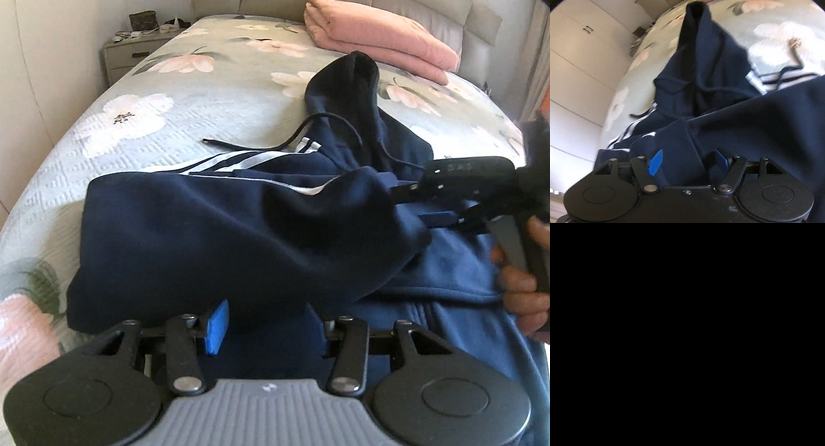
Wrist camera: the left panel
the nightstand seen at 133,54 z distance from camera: 1095 mm
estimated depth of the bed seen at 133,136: 350 mm
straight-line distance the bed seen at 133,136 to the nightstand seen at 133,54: 1223 mm
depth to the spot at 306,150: 336 mm
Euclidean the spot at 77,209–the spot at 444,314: 421 mm
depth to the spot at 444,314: 228 mm
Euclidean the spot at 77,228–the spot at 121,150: 143 mm
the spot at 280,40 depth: 811 mm
